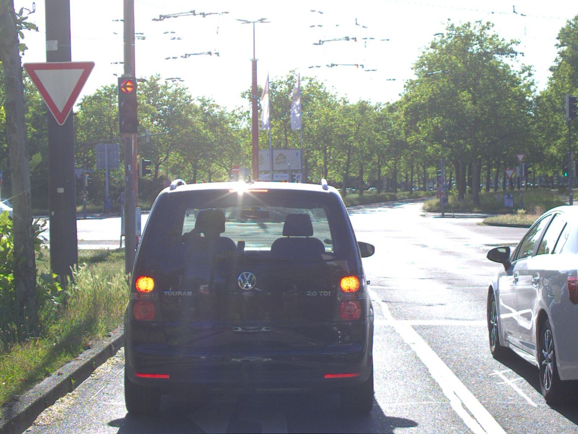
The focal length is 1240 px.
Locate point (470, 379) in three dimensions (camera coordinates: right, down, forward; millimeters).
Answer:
(1520, 1355, 10405)

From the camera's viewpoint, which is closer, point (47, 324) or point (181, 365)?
point (181, 365)

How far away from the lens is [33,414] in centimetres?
808

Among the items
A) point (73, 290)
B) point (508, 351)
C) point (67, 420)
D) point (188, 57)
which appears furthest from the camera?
point (188, 57)

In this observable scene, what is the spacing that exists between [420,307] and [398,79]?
24100mm

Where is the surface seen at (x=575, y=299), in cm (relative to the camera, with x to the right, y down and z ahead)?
(198, 57, 857)

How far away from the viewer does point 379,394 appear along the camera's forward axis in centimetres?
973

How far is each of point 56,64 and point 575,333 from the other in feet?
26.3

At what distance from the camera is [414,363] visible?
1150 centimetres

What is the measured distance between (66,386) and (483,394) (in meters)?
3.23

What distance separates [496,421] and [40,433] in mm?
3069

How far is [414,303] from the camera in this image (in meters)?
18.1

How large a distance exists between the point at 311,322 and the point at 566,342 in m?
1.91

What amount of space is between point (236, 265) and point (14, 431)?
269cm

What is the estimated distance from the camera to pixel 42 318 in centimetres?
1225

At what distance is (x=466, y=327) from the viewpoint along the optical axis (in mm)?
14616

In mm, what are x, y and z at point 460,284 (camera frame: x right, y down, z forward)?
(3069, 1208, 22231)

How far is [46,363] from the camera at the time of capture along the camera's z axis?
1017 cm

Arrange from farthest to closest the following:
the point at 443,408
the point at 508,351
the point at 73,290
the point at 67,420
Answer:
1. the point at 73,290
2. the point at 508,351
3. the point at 443,408
4. the point at 67,420

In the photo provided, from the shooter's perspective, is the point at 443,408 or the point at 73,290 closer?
the point at 443,408

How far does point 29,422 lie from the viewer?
789 centimetres

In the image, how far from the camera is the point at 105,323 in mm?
13063
